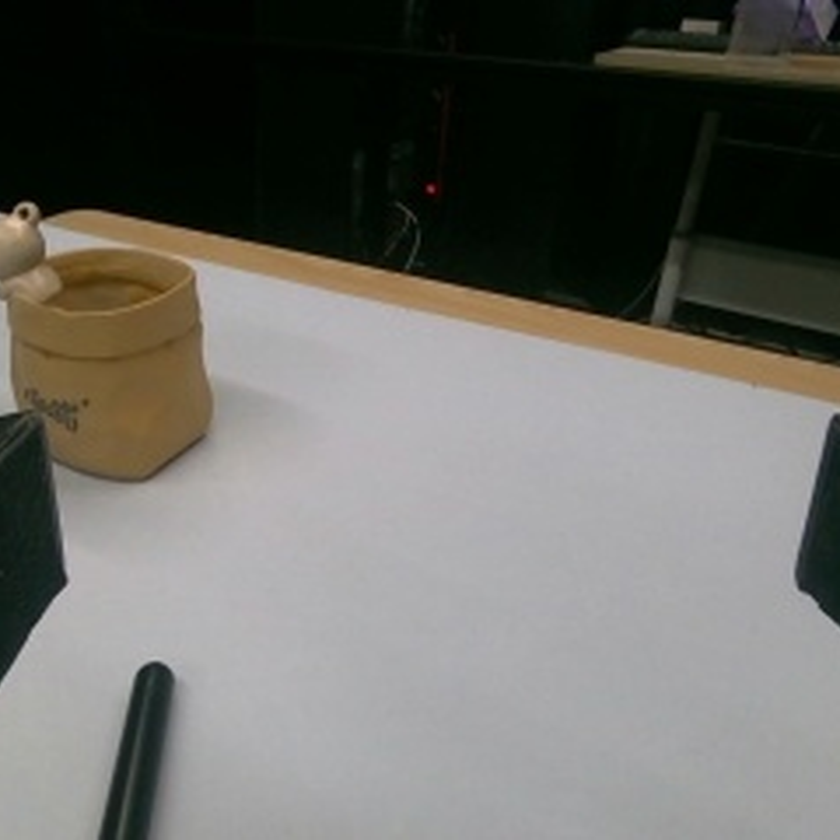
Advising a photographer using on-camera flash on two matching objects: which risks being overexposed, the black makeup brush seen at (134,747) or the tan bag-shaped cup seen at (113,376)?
the black makeup brush
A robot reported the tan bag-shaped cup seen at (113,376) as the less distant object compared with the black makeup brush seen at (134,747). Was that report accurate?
no
